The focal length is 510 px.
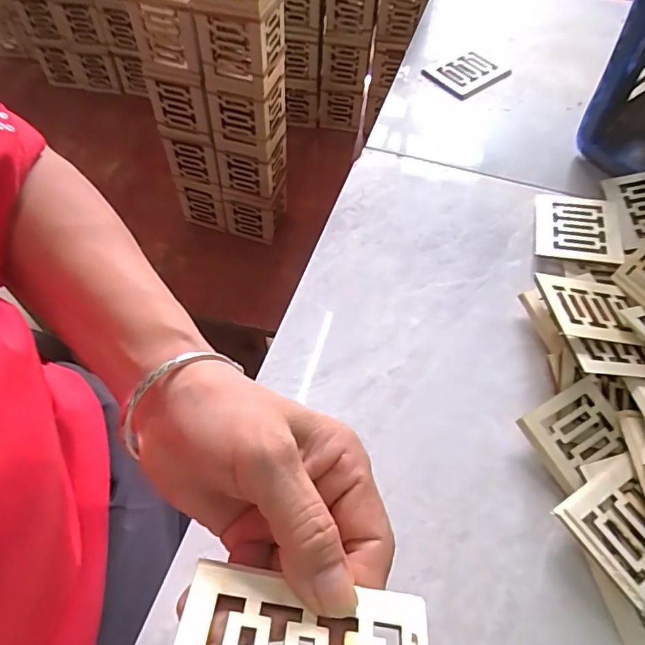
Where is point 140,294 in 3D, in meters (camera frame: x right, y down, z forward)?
(-0.087, -0.013, 0.246)

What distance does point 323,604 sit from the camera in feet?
0.561

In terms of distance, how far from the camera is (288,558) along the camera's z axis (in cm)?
17.3

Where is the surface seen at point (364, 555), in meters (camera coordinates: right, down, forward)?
(0.015, 0.087, 0.192)

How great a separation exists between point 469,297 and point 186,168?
1.419ft

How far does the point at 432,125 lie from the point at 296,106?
40.0cm

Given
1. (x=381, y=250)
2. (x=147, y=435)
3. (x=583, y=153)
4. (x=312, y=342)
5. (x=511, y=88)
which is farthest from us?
(x=511, y=88)

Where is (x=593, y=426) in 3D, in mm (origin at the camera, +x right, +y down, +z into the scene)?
(182, 70, 345)

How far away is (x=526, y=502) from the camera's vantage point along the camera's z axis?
0.329 m

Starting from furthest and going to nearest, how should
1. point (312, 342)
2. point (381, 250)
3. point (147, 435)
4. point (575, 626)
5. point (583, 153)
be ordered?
point (583, 153)
point (381, 250)
point (312, 342)
point (575, 626)
point (147, 435)

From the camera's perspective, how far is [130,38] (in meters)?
0.825

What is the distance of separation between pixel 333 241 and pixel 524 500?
0.249m

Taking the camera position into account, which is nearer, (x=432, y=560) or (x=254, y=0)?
(x=432, y=560)

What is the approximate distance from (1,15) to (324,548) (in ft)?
3.682

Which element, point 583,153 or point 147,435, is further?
point 583,153

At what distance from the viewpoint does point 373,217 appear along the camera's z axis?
46.4 cm

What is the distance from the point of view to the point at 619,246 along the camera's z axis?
432 millimetres

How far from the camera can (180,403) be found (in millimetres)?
202

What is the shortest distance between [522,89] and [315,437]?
51.6 cm

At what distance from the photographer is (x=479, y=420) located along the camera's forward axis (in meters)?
0.360

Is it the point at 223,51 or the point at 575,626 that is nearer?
the point at 575,626

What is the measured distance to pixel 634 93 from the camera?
1.601 feet

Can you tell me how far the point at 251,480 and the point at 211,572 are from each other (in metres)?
0.034
